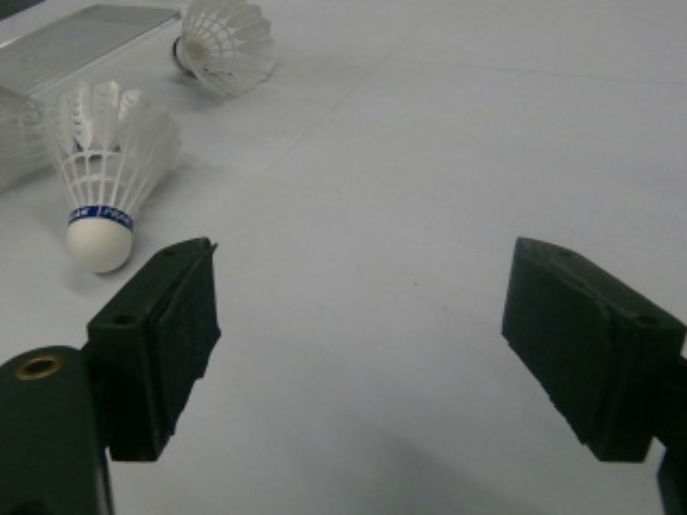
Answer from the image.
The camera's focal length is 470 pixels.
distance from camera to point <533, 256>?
About 0.095m.

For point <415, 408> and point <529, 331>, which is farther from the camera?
Point <415, 408>.

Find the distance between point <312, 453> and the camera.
About 0.133m.

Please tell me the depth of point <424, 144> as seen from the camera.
About 0.236m.

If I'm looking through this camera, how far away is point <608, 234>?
About 0.180m.

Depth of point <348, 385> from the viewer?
About 0.147m.

